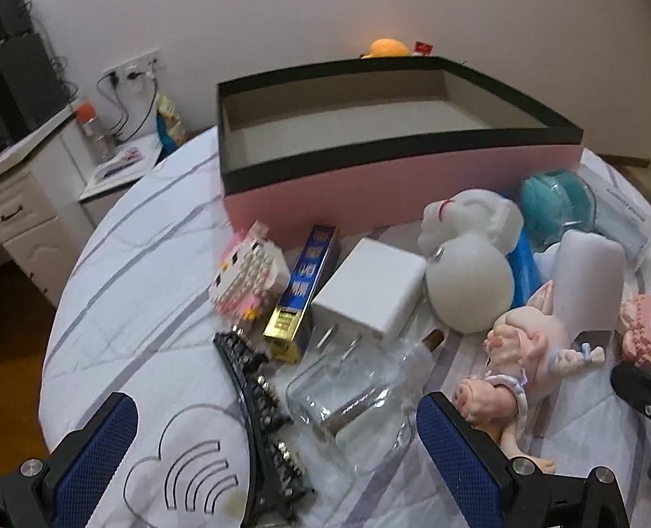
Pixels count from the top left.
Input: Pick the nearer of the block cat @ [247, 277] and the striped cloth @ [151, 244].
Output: The block cat
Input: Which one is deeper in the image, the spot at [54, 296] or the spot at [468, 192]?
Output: The spot at [54, 296]
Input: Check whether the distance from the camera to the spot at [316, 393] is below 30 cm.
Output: Yes
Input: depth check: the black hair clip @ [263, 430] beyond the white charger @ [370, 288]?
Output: No
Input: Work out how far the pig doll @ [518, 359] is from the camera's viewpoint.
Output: 10.6 cm
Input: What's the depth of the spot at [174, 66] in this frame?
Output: 103.6 cm
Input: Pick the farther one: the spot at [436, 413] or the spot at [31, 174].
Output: The spot at [31, 174]
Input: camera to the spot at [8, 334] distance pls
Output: 105.0 cm
